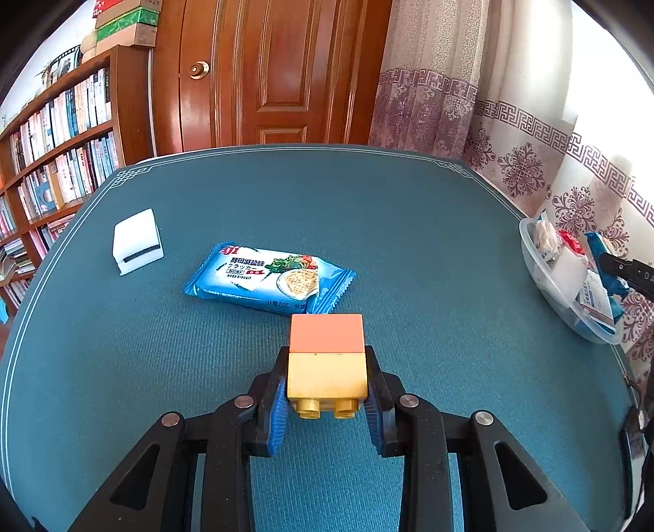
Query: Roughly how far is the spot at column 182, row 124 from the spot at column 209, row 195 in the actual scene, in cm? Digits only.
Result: 74.7
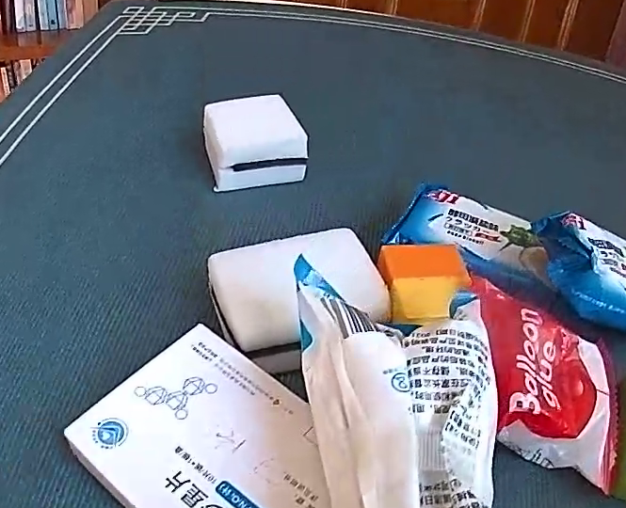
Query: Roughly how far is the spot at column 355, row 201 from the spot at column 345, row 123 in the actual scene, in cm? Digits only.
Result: 8.3
